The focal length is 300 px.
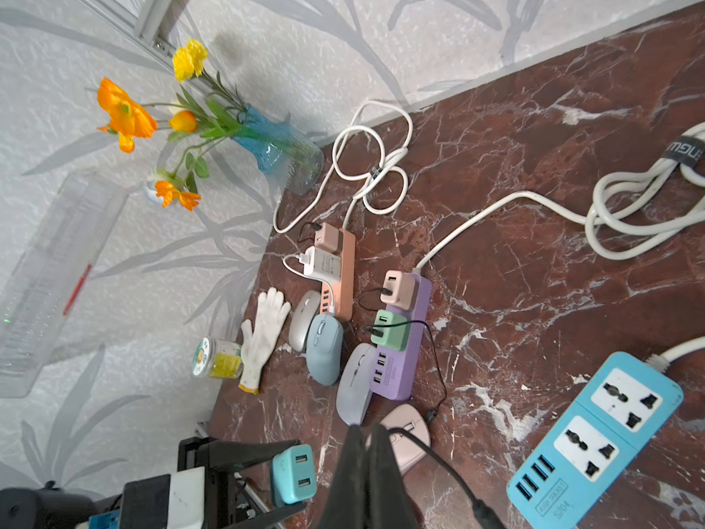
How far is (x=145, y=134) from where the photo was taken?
0.453 m

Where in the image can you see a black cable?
(450, 471)

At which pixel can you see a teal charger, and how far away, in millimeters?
[293,473], 270 millimeters

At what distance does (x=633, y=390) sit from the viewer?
0.763 feet

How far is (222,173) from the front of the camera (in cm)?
78.0

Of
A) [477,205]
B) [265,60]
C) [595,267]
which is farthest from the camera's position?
[265,60]

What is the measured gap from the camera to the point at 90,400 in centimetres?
62.4

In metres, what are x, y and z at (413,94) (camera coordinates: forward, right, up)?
(0.592, 0.122, 0.316)

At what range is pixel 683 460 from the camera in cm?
22.3

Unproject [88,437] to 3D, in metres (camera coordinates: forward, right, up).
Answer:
(0.625, -0.533, -0.327)

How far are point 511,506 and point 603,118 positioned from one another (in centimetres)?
41.0

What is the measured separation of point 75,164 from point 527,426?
0.840 meters

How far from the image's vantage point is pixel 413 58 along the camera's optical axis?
525 mm

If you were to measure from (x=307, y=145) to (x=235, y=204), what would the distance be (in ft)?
0.826

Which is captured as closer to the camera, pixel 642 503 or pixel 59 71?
pixel 642 503

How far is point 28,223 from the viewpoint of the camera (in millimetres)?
560

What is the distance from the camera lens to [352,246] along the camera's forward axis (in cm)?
55.8

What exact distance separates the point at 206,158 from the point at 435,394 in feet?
2.363

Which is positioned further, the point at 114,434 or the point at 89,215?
the point at 114,434
